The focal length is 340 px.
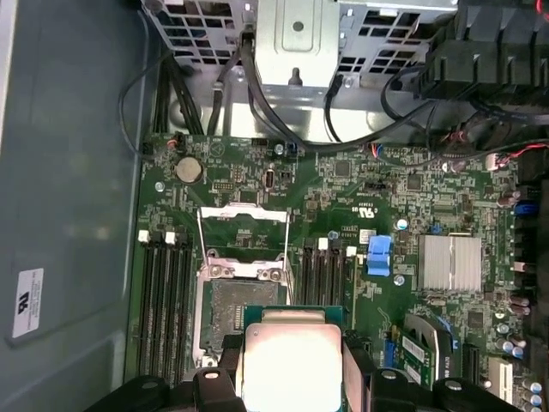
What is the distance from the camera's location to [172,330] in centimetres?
26.4

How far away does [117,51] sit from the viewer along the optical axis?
22.8 centimetres

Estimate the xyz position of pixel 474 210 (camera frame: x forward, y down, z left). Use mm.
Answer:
(270, 1, -162)

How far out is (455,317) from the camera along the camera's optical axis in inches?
10.41

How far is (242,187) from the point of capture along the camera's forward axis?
27.4 cm

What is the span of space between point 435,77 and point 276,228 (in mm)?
150

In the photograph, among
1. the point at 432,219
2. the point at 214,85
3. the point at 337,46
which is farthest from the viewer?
the point at 214,85

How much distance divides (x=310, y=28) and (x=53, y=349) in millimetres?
228

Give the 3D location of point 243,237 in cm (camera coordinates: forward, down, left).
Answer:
(27.0, 2.2, 2.3)

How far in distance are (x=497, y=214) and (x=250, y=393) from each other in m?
0.238

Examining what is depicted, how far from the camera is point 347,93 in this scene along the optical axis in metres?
0.293

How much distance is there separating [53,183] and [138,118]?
0.389 ft

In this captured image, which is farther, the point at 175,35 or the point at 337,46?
the point at 175,35

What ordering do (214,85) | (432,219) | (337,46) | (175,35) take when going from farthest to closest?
(214,85), (432,219), (175,35), (337,46)

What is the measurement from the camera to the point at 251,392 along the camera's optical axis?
0.146 m

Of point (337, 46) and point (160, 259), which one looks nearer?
point (337, 46)

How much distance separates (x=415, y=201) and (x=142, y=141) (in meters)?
0.225

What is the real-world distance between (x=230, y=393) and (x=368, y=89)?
0.269m

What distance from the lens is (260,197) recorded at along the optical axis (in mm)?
273

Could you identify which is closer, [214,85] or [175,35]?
[175,35]

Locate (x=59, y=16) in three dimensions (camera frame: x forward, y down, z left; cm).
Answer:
(16.1, -9.2, 10.2)

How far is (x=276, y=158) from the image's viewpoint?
27.5 cm

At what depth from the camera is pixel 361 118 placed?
11.44 inches
